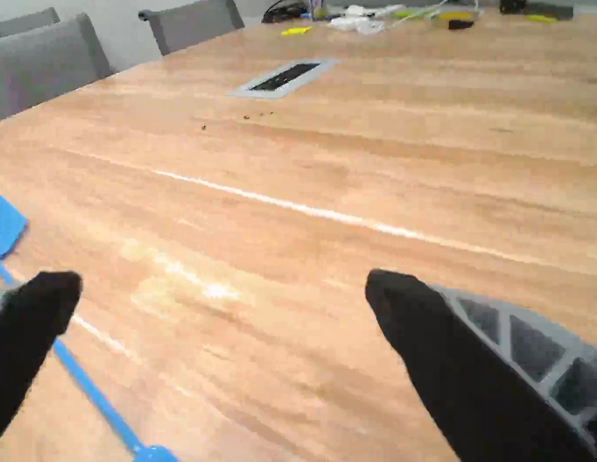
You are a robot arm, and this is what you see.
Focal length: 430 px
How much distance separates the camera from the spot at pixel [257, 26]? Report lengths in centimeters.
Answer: 139.8 centimeters
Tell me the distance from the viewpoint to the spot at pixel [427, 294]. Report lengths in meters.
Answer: 0.096 meters
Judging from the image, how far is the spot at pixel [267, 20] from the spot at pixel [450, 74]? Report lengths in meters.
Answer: 1.042 meters
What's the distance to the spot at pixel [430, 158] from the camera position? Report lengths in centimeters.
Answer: 44.6 centimeters
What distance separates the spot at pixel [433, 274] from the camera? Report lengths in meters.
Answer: 0.308 meters
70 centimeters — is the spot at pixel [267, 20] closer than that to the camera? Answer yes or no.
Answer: no
